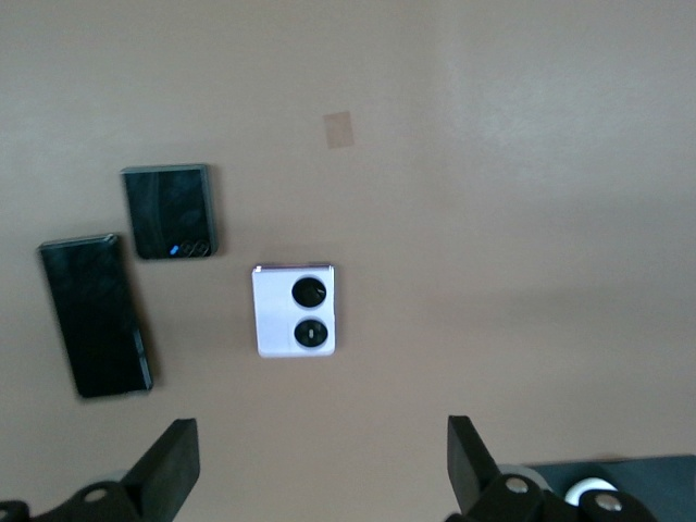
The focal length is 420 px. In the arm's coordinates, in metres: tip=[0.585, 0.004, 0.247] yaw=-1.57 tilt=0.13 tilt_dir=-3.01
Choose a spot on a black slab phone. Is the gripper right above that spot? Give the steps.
Black slab phone: at (170, 201)
Going straight down, the gripper lands at: (335, 275)
Error right in the image ≈ -0.145 m
Error up in the image ≈ 0.073 m
Image right, in the arm's axes = (cos(yaw), sin(yaw)) = (cos(-1.57), sin(-1.57)) = (0.001, -1.000)
Image up, in the arm's axes = (-sin(yaw), cos(yaw)) = (1.000, 0.001)
Move = error right · image right + error up · image up = -0.145 · (0.001, -1.000) + 0.073 · (1.000, 0.001) = (0.073, 0.145) m
New position = tip + move = (0.585, 0.004) + (0.073, 0.145) = (0.658, 0.149) m
Distance to move = √(0.073² + 0.145²) = 0.162 m
Lined up (within 0.02 m)? 0.162 ≥ 0.02, so no
